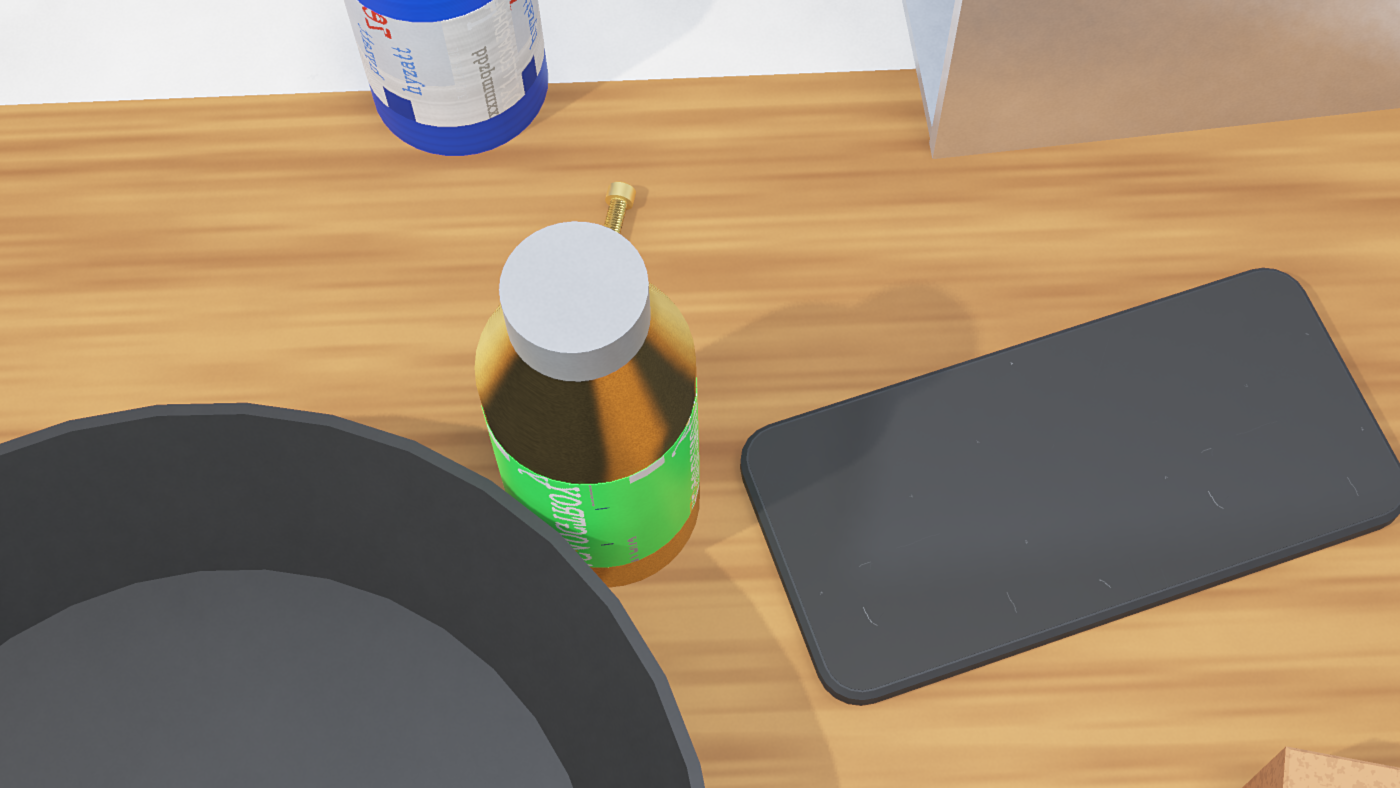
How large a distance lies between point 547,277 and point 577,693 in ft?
0.36

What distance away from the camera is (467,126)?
1.681 feet

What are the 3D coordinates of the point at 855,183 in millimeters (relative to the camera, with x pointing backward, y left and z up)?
(-520, -43, 58)

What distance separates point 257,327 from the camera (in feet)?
1.65

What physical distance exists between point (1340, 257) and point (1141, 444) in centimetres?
8.5

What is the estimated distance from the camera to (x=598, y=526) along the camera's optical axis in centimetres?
43.2

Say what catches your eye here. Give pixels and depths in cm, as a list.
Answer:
- phone (1066, 483): 47.2 cm

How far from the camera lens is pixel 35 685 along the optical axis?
45.7 centimetres

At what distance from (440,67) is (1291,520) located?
24.4 centimetres

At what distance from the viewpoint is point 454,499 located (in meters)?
0.44

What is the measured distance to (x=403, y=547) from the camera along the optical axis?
454mm

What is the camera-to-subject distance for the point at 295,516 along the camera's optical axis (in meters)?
0.46

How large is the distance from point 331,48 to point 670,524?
18.8 centimetres

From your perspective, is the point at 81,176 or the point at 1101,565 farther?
the point at 81,176

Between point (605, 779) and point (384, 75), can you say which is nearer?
point (605, 779)

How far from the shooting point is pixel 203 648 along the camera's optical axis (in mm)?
461

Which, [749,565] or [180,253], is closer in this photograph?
[749,565]

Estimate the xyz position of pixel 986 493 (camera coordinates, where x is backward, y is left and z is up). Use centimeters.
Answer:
(-47.1, -7.2, -2.5)
